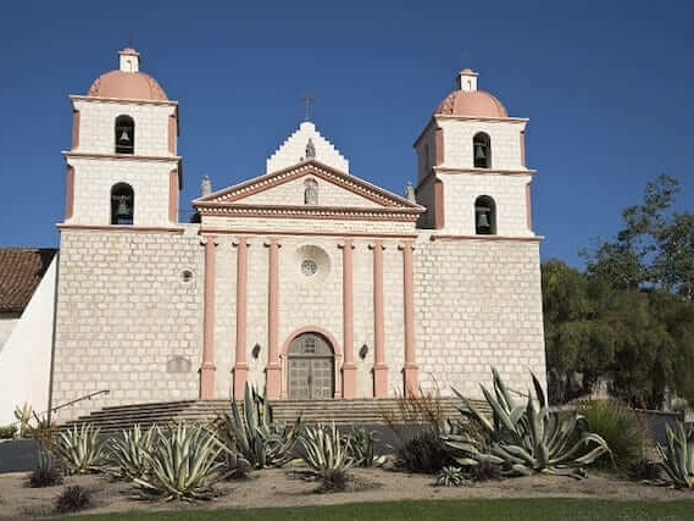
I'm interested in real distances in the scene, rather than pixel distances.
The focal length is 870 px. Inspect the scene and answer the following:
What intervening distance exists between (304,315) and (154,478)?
17.2 meters

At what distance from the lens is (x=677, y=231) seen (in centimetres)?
4387

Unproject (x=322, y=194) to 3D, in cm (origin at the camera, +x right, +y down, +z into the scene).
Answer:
(-86, -231, 3057)

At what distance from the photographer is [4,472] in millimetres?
16519

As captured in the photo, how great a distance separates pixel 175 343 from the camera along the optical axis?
28.3 metres

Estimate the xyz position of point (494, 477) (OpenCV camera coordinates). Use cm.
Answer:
(220, 324, 1298)

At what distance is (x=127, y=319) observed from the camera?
28.1 metres

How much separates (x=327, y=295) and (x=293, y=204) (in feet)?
11.1

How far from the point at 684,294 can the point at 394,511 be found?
119ft

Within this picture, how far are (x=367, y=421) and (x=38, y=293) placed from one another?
11.4m

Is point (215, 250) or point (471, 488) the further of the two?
point (215, 250)

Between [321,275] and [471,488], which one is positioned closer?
[471,488]

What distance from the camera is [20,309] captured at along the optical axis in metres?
30.2

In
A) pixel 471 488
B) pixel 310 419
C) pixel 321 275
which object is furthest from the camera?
pixel 321 275

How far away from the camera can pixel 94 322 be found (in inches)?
1101

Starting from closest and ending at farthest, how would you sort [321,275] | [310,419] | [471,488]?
[471,488]
[310,419]
[321,275]

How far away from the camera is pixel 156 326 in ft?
92.8

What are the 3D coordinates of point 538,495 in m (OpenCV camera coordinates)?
(2.61, 3.21, 11.86)

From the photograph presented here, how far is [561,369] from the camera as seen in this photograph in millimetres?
33874

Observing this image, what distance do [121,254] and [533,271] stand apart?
1417 cm

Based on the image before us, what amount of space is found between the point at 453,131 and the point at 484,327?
736 centimetres

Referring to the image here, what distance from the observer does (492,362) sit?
29681 millimetres

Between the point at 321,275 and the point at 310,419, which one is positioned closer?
the point at 310,419
